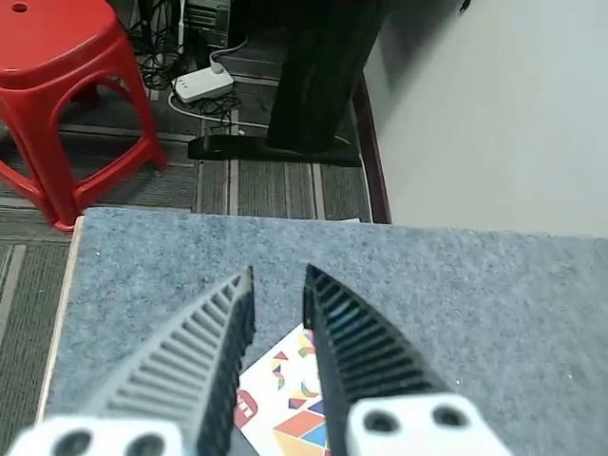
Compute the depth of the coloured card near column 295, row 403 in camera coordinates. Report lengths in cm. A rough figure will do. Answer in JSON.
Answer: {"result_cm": 25}
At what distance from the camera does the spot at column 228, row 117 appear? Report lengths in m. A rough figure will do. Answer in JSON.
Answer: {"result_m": 1.28}
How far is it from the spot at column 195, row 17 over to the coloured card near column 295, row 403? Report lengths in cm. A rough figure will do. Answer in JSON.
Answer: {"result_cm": 135}
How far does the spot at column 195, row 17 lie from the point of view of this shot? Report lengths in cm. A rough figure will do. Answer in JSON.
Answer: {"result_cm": 132}
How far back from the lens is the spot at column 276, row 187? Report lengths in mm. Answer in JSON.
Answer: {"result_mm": 1200}
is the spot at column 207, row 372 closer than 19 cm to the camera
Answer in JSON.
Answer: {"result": true}
